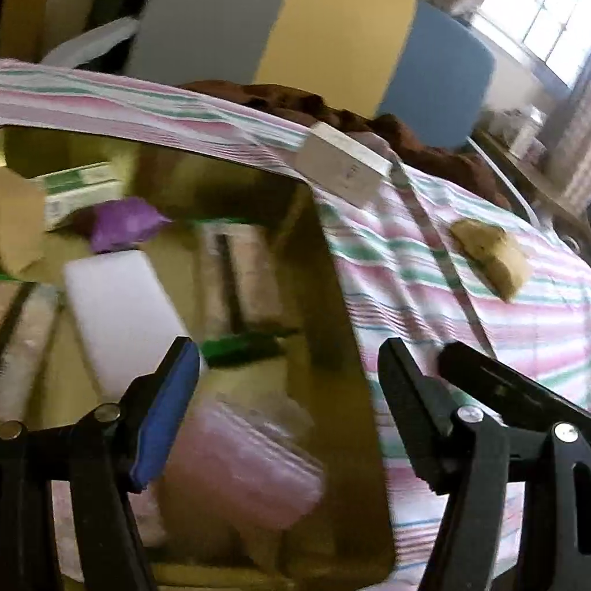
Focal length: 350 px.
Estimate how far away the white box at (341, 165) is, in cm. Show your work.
True size ≈ 9.3 cm
Opposite edges: (303, 143), (378, 187)
Size in pixels = √((378 - 303)² + (187 - 143)²) = 87 px
Distance from the camera = focal length × true size / size in pixels = 350 × 9.3 / 87 = 37.4 cm
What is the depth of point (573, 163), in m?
1.249
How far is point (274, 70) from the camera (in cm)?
90.5
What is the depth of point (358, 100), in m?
0.971
